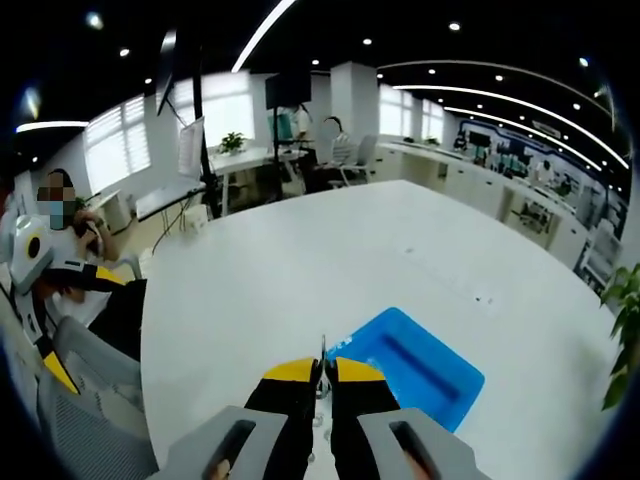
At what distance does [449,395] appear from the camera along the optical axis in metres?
0.194

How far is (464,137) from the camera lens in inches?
147.09

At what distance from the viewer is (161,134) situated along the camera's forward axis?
2.493 m

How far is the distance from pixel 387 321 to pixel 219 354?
9.61 inches

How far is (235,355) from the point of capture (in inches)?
10.28

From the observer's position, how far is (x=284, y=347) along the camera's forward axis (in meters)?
0.278

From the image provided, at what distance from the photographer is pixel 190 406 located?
183 millimetres

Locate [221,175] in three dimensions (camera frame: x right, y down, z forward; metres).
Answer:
(-0.998, -0.796, 1.811)

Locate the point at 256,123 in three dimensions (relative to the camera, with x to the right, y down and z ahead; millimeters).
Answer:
(-1278, -2564, 3365)

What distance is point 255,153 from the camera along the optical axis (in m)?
2.324

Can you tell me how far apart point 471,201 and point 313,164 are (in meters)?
1.878

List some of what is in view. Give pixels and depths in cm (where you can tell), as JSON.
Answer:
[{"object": "container", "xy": [430, 375], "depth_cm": 22.3}, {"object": "tweezers", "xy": [322, 350]}]

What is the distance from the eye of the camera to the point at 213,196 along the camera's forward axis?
789 mm

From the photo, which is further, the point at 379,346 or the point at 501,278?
the point at 501,278

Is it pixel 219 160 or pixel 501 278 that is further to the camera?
pixel 219 160

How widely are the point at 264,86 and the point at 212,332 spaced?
4.475 meters

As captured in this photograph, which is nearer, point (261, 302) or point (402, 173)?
point (261, 302)

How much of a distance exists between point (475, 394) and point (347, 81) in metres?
4.170
